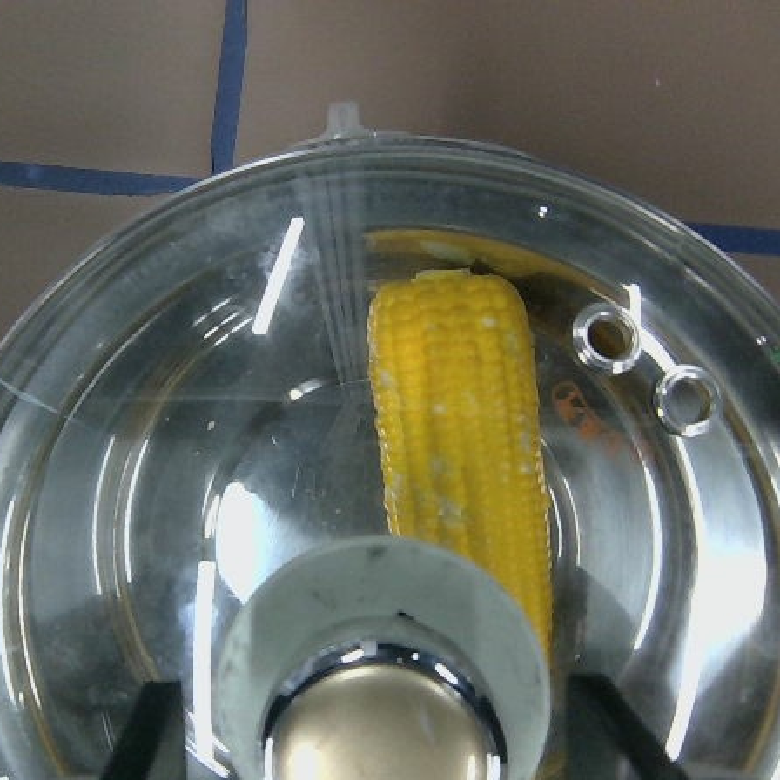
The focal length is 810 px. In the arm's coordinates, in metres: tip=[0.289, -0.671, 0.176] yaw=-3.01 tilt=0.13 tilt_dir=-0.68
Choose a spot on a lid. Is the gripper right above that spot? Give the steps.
Lid: pixel (162, 439)
Where the gripper would land: (371, 709)
Offset right in the image ~ -0.073 m
Offset up in the image ~ 0.049 m
Image right, in the arm's axes = (cos(yaw), sin(yaw)) = (cos(-3.01), sin(-3.01)) = (-0.991, -0.131)
Image up, in the arm's axes = (-sin(yaw), cos(yaw)) = (0.131, -0.991)
Move = offset right * image right + offset up * image up = -0.073 * (-0.991, -0.131) + 0.049 * (0.131, -0.991) = (0.079, -0.039) m
Target = tip + move = (0.289, -0.671) + (0.079, -0.039) = (0.368, -0.710) m
Distance to move = sqrt(0.079**2 + (-0.039)**2) = 0.088 m
Lined up (within 0.02 m)? 0.088 >= 0.02, so no
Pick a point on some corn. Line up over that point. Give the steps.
Corn: pixel (453, 378)
Where the gripper would land: (371, 709)
Offset right in the image ~ 0.023 m
Offset up in the image ~ 0.067 m
Image right, in the arm's axes = (cos(yaw), sin(yaw)) = (cos(-3.01), sin(-3.01)) = (-0.991, -0.131)
Image up, in the arm's axes = (-sin(yaw), cos(yaw)) = (0.131, -0.991)
Move = offset right * image right + offset up * image up = 0.023 * (-0.991, -0.131) + 0.067 * (0.131, -0.991) = (-0.014, -0.069) m
Target = tip + move = (0.289, -0.671) + (-0.014, -0.069) = (0.275, -0.740) m
Distance to move = sqrt((-0.014)**2 + (-0.069)**2) = 0.070 m
Lined up to begin with (within 0.02 m)? 0.070 >= 0.02, so no
